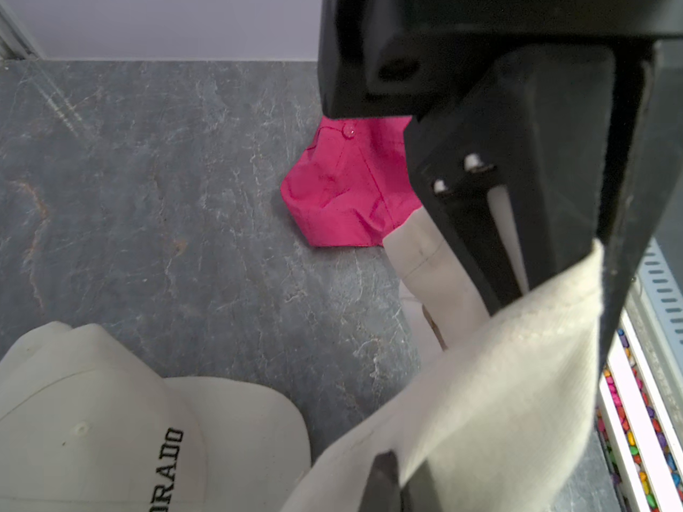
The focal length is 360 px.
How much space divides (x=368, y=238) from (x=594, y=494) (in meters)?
0.296

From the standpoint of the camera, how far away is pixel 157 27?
57.5cm

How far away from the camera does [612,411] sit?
0.297m

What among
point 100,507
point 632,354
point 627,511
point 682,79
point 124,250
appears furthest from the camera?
point 124,250

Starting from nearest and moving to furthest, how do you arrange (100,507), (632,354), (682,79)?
(682,79) < (100,507) < (632,354)

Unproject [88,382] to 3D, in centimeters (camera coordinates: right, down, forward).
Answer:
(-15.5, 7.4, 24.7)

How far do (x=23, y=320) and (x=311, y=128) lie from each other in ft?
1.169

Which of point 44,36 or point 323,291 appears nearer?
point 323,291

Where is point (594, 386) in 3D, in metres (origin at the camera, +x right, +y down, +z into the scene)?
(0.052, 0.025, 0.067)

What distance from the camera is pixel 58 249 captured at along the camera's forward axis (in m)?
0.424

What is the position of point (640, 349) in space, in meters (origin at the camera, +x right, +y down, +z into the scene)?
(0.301, 0.088, 0.322)

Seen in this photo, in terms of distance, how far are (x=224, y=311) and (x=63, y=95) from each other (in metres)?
0.398

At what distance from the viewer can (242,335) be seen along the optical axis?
36.0cm

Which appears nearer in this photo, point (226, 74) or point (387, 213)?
point (387, 213)

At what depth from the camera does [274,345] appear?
353 mm

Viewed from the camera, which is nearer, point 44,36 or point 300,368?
point 300,368

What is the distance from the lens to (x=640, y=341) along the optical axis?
32.5cm

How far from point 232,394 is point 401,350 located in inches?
6.14

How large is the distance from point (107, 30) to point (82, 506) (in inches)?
23.76

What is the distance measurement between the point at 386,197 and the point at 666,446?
34.8 cm

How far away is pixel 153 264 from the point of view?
40.7 centimetres

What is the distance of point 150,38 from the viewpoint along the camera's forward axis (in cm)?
58.5

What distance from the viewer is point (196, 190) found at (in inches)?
17.87
